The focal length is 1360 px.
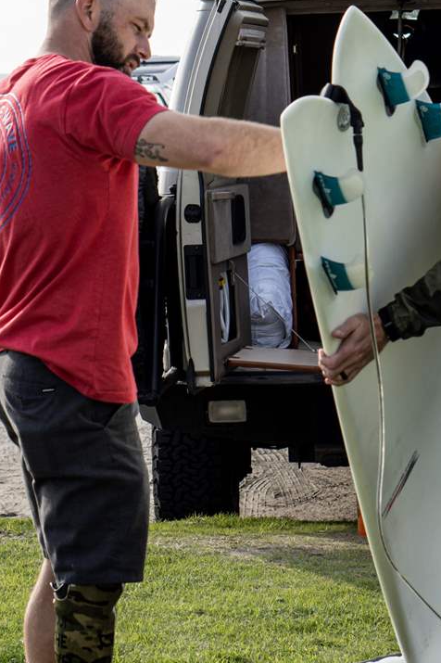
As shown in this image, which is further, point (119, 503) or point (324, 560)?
point (324, 560)

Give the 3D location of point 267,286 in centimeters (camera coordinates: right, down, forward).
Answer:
(23, -21, 655)

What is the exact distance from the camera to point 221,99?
19.6 ft

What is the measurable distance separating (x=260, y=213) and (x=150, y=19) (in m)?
3.80

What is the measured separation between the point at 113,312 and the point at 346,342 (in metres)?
0.50

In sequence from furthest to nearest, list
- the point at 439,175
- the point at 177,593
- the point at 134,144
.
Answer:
the point at 177,593
the point at 439,175
the point at 134,144

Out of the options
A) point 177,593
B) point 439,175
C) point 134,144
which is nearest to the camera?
point 134,144

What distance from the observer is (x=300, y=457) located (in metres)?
5.94

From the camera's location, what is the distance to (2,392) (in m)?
2.93

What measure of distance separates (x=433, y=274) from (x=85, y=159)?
29.6 inches

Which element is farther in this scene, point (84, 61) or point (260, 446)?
point (260, 446)

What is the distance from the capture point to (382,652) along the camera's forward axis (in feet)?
13.8

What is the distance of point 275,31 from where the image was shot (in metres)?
6.59

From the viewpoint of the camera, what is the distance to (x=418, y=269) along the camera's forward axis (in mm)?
3251

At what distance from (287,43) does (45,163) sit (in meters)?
4.21

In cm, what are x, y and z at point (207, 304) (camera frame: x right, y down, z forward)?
(-5, -11, 563)

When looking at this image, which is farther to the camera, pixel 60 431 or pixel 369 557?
pixel 369 557

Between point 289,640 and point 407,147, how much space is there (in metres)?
1.84

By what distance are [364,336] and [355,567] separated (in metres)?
2.75

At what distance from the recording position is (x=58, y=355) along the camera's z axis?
2842 mm

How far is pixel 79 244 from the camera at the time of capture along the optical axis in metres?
2.83

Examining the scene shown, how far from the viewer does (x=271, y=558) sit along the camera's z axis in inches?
222

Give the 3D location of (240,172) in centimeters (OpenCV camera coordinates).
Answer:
(4, -32, 273)
